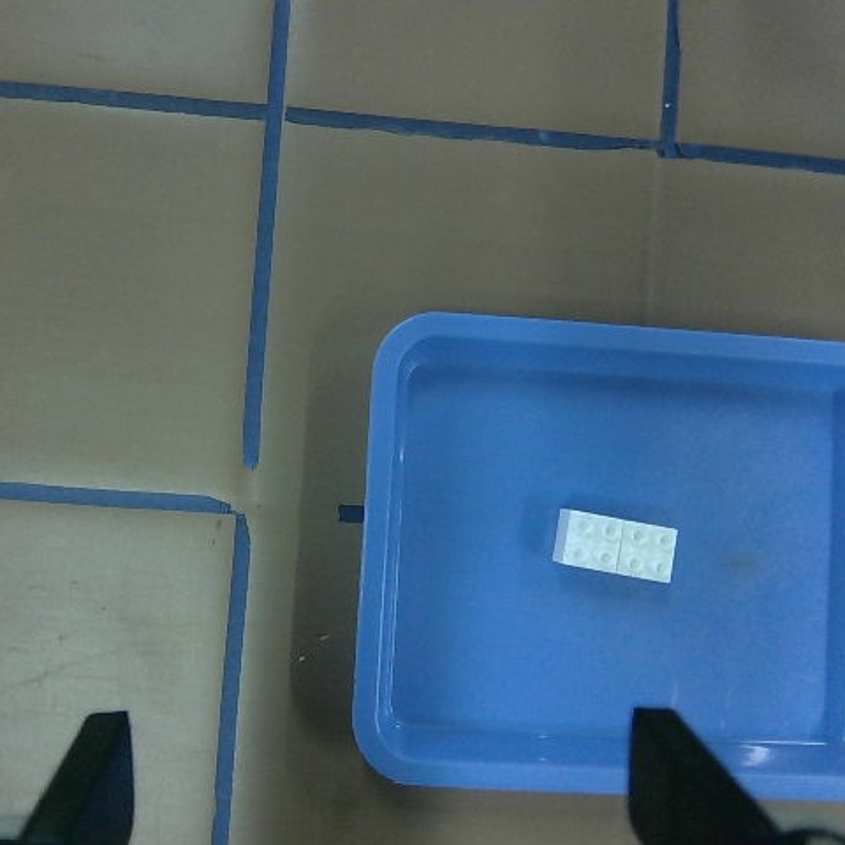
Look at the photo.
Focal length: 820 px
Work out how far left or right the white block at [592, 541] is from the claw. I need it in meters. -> Looks like 0.144 meters to the right.
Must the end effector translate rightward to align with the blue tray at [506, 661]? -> Yes.
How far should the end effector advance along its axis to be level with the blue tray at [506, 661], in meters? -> Around 0.319 meters forward.
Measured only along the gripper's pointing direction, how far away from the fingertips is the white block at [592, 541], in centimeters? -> Roughly 31.6 centimeters ahead of the tips.
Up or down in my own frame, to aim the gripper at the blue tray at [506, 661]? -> You'd move down.
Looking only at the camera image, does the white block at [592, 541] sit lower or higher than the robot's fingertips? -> In the camera image, the white block at [592, 541] appears higher than the robot's fingertips.
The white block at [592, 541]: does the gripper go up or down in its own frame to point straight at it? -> Move the gripper down.
